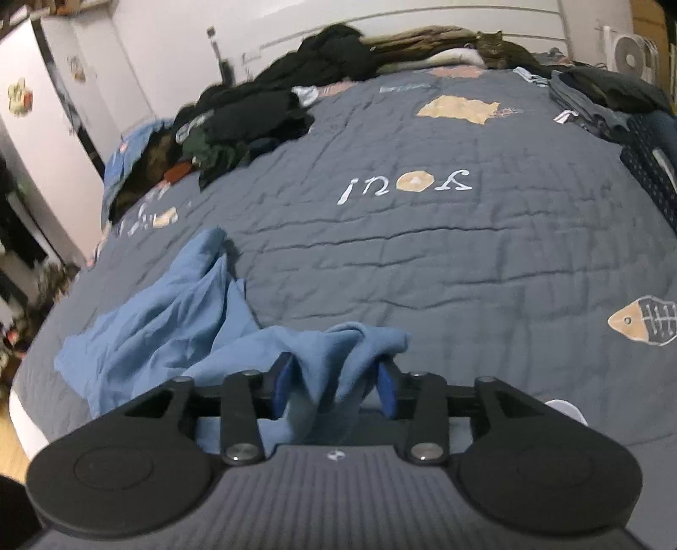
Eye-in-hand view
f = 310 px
The blue garment @ <169, 321> and the cat @ <499, 44> are 145cm apart.
The blue garment @ <169, 321> has a depth from the camera of 27cm.
Going straight from the spot at <571, 200> to the spot at <409, 26> covers 146cm.
Looking at the spot at <147, 174> and the spot at <116, 273>, the camera sits closer to the spot at <116, 273>.
The cat @ <499, 44> has a depth from the camera of 88cm.
Going straight from the spot at <364, 62> to the spot at <422, 309> covers 122cm.
